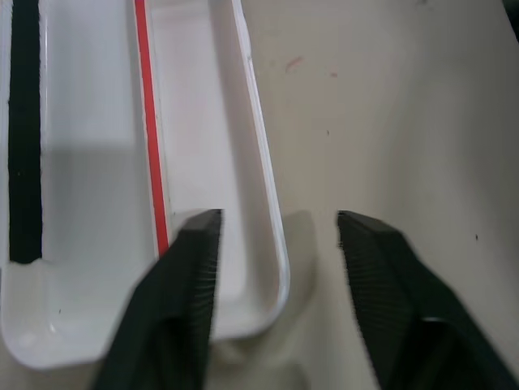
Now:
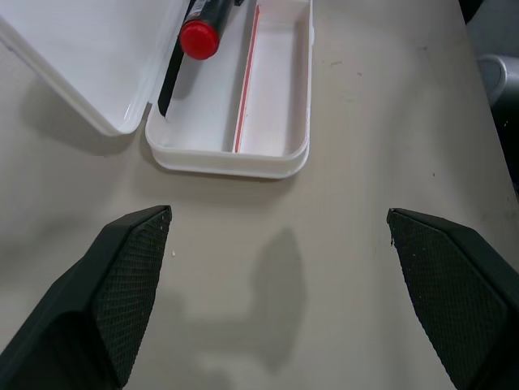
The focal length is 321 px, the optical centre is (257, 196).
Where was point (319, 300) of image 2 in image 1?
out of view
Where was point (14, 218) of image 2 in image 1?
out of view
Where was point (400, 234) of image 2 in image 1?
on the gripper
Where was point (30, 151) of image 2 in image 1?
out of view
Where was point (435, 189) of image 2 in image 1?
[492, 281]
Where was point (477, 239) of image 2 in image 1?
on the gripper
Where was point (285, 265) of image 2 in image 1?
out of view
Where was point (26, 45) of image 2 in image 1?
out of view
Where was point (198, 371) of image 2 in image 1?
out of view
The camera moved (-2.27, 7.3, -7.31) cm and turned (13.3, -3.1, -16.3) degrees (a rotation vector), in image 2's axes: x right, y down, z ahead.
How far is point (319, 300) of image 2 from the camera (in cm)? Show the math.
Same point in image 1: out of view, so can't triangulate
Depth ≈ 13.4 cm
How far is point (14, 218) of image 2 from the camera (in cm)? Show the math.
Same point in image 1: out of view, so can't triangulate
Depth ≈ 15.3 cm
